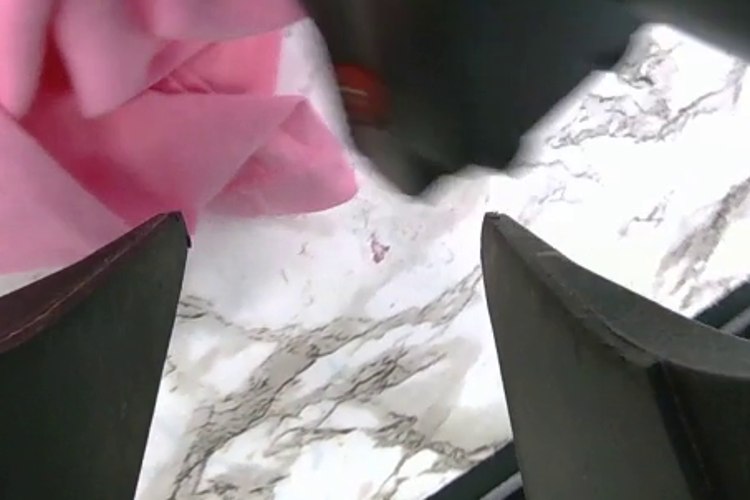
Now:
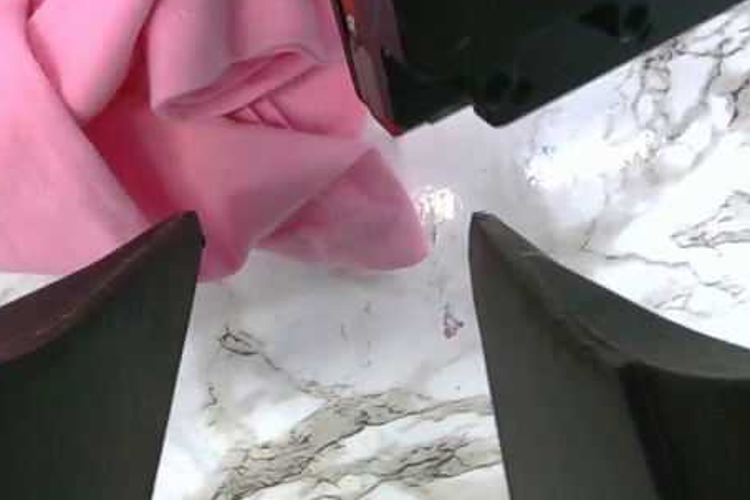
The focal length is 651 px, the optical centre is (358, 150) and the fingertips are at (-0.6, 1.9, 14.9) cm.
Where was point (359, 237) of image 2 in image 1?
[295, 185]
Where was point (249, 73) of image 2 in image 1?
[166, 45]
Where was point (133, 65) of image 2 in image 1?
[47, 50]
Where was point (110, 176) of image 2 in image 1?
[59, 169]
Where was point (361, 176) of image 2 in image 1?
[293, 127]
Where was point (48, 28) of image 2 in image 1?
out of view
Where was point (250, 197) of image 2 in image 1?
[192, 166]
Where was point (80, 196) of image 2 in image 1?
[31, 194]
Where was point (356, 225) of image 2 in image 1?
[291, 174]
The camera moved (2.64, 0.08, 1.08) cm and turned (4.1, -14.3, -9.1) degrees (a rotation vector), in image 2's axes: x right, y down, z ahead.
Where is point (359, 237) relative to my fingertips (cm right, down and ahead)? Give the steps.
In image 1: (295, 185)
Lens distortion: small
Corrected for the turn = (295, 185) rotated by (-4.1, 14.3, 9.1) degrees = (449, 235)
Shift in x = 449 − 359 = 90 px
Pixels from centre = 449 − 358 = 91 px
Depth = (focal length × move right − pixels from centre × move ahead) / shift = (651 × 2.64 − 91 × 1.08) / 90 = (1718.64 − 98.28) / 90 = 1620.36 / 90 = 18.0 cm
Right of the camera = (x − centre x) × depth / focal length = (359 − 358) × 18.0 / 651 = 0.0 cm
Down from the camera = (y − centre y) × depth / focal length = (237 − 150) × 18.0 / 651 = 2.4 cm
From the fingertips = (right, down, depth) − fingertips = (0.0, 2.4, 18.0) − (-0.6, 1.9, 14.9) = (0.6, 0.5, 3.1) cm
Is that point where the fingertips would close? no
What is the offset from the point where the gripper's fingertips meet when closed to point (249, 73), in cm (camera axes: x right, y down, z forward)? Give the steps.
In image 1: (166, 45)
Lens distortion: small
Corrected for the turn = (166, 45) rotated by (-4.1, 14.3, 9.1) degrees = (348, 80)
Shift in x = 348 − 249 = 99 px
Pixels from centre = 348 − 358 = -10 px
Depth = (focal length × move right − pixels from centre × move ahead) / shift = (651 × 2.64 − (-10) × 1.08) / 99 = (1718.64 − (-10.8)) / 99 = 1729.44 / 99 = 17.5 cm
Right of the camera = (x − centre x) × depth / focal length = (249 − 358) × 17.5 / 651 = -2.9 cm
Down from the camera = (y − centre y) × depth / focal length = (73 − 150) × 17.5 / 651 = -2.1 cm
From the fingertips = (right, down, depth) − fingertips = (-2.9, -2.1, 17.5) − (-0.6, 1.9, 14.9) = (-2.3, -4.0, 2.6) cm
Is that point where the fingertips would close? no
